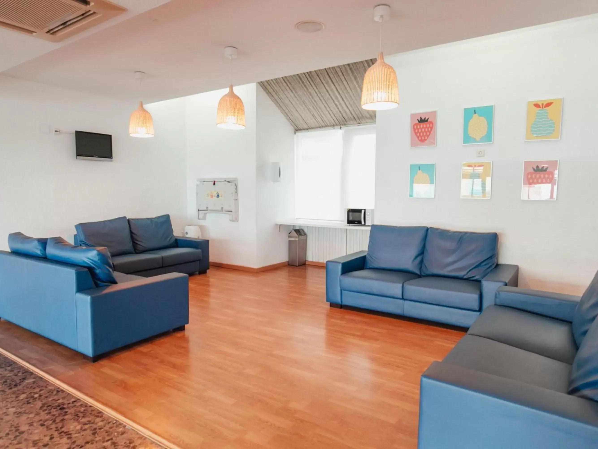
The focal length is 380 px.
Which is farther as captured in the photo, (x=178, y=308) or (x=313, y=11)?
(x=178, y=308)

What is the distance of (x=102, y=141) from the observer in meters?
5.57

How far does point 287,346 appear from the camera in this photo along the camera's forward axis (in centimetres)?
325

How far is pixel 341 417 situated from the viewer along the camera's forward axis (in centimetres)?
222

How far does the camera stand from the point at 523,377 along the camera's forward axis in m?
1.75

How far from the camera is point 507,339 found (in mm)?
2246

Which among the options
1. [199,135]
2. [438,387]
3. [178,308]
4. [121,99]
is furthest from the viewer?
[199,135]

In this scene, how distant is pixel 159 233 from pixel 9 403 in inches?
143

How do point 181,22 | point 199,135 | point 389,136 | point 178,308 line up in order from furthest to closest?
1. point 199,135
2. point 389,136
3. point 178,308
4. point 181,22

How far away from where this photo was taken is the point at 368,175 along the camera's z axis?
610cm

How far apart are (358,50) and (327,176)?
3084 millimetres

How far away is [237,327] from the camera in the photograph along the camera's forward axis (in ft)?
12.2

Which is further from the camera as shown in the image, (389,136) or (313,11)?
(389,136)

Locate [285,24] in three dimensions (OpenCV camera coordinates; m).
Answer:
(-0.10, -1.57, 3.00)

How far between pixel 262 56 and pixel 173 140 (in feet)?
11.6

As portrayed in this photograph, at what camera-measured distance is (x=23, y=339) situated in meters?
3.43

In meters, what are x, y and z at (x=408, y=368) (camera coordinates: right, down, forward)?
(0.82, 1.08, 2.82)

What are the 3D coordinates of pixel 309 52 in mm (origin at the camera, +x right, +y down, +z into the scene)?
(97, -1629, 3616)

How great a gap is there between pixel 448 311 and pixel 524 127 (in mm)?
2089

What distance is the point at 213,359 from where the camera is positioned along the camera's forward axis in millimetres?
3007

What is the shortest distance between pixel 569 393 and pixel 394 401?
1069 millimetres

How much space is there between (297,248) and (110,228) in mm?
2903

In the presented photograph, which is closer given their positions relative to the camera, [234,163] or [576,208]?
[576,208]
